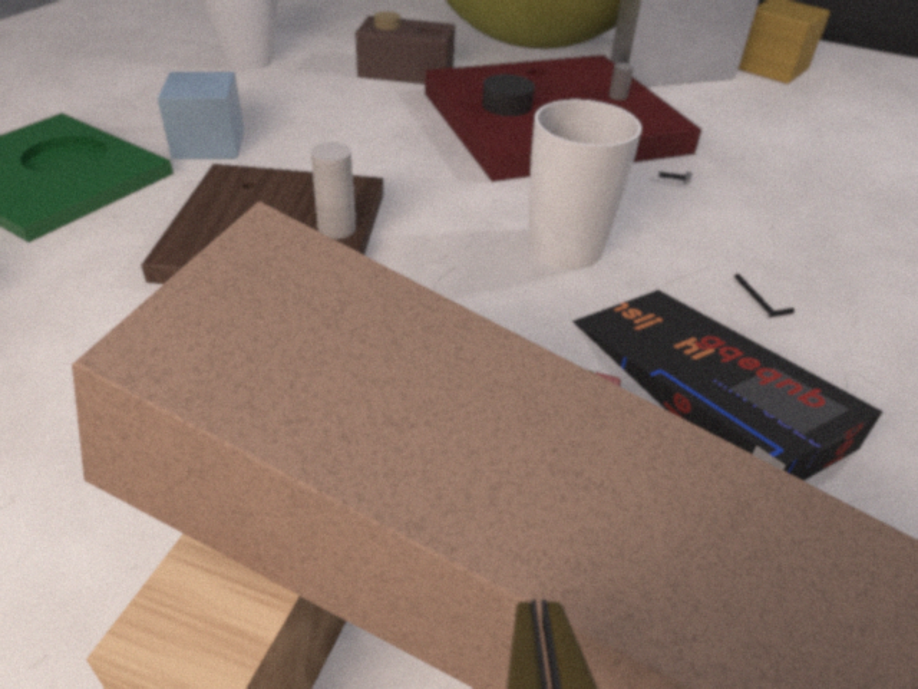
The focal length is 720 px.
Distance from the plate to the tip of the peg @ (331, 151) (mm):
41
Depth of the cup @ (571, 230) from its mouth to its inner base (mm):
65
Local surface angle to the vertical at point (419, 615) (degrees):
0
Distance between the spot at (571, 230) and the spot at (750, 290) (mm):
91
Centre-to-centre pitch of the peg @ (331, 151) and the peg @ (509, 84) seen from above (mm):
165
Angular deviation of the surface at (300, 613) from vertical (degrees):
0
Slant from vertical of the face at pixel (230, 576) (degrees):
90
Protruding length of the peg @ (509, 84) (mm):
14
